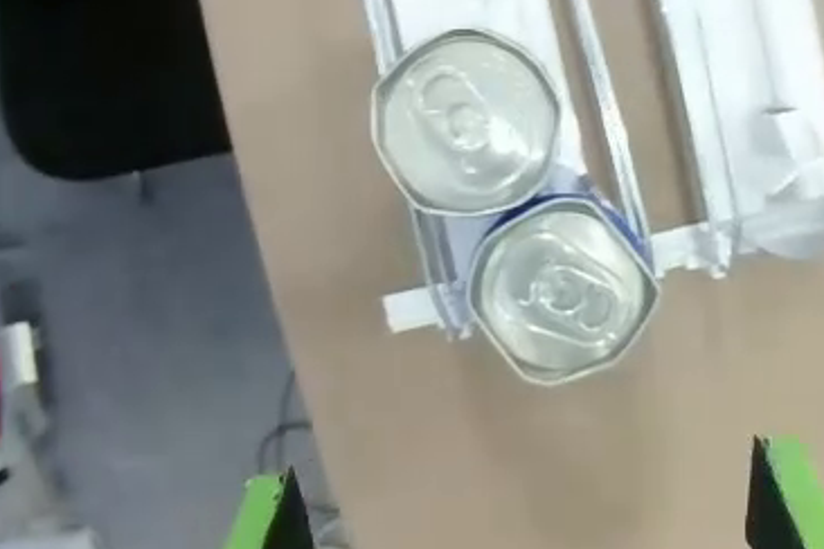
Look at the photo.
Q1. Could you tell me the width of the can at x=464, y=109? Roughly is fine. Reply in plain English.
A1. Approximately 2 inches.

Q2. Tell me the distance from the viewpoint to the can at x=464, y=109. Roughly is fine. Reply in plain English.
A2. The can at x=464, y=109 sits about 8 inches away.

